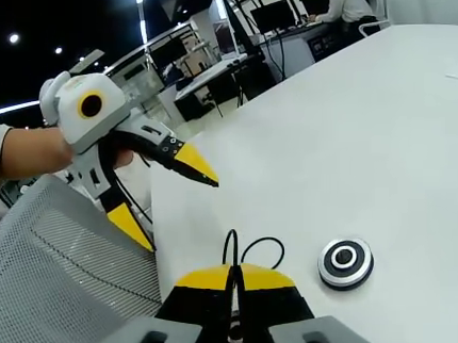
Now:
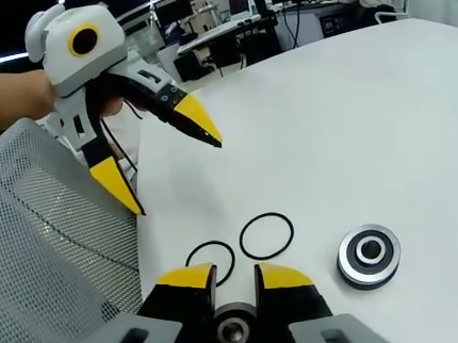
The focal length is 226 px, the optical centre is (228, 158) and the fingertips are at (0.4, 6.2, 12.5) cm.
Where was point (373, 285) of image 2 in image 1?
[349, 286]
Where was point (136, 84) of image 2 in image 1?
[141, 139]
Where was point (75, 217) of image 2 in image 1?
[99, 256]
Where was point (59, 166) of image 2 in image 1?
[80, 214]
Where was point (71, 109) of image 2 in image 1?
[87, 163]
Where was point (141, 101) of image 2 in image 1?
[146, 153]
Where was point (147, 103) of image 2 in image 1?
[152, 154]
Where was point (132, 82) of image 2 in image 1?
[137, 137]
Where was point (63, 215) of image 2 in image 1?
[88, 256]
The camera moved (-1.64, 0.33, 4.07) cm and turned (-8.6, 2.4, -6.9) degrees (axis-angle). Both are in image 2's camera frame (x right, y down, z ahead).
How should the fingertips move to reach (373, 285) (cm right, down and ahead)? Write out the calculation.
Same point in image 1: (349, 286)
Lens distortion: too large to triangulate
Depth by eye: about 9.7 cm
Right of the camera: about 8.5 cm
Down from the camera: about 7.5 cm
Offset = (right, down, depth) - fingertips = (8.5, 7.5, 9.7) - (0.4, 6.2, 12.5) = (8.1, 1.3, -2.8) cm
Between the fingers? no
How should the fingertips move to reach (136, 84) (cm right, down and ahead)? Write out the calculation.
Same point in image 1: (141, 139)
Lens distortion: too large to triangulate
Depth by eye: about 17.6 cm
Right of the camera: about -7.9 cm
Down from the camera: about -6.4 cm
Offset = (right, down, depth) - fingertips = (-7.9, -6.4, 17.6) - (0.4, 6.2, 12.5) = (-8.3, -12.6, 5.1) cm
Between the fingers? no
